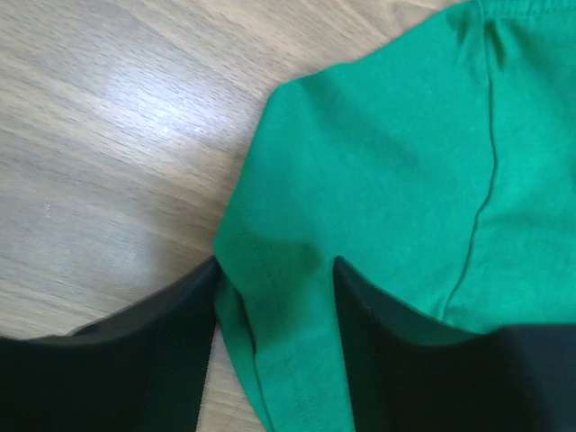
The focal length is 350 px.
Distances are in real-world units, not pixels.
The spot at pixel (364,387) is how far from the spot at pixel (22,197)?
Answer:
5.4 inches
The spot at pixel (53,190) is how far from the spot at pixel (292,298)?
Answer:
4.2 inches
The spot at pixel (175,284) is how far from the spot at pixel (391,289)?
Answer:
4.2 inches
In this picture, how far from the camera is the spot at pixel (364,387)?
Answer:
3.6 inches
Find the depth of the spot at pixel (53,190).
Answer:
5.3 inches
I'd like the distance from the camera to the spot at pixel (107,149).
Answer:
5.4 inches
